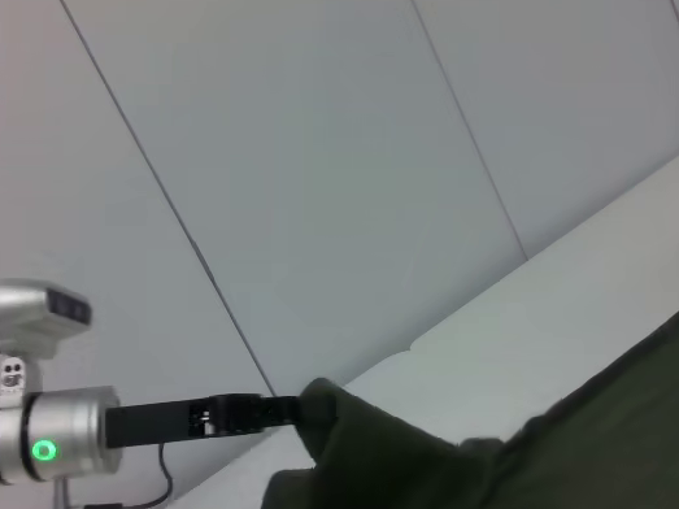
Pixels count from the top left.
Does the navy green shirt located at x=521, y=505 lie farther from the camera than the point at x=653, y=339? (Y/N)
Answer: N
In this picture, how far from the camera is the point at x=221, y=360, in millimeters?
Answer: 861 mm
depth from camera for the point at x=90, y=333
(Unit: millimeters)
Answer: 799 mm
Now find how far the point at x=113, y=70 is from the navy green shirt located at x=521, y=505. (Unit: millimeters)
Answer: 580 mm
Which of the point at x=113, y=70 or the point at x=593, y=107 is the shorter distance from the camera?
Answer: the point at x=113, y=70
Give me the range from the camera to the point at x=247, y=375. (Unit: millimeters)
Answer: 874 mm
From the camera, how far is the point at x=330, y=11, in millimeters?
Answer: 915 mm
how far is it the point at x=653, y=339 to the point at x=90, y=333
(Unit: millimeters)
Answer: 531 mm
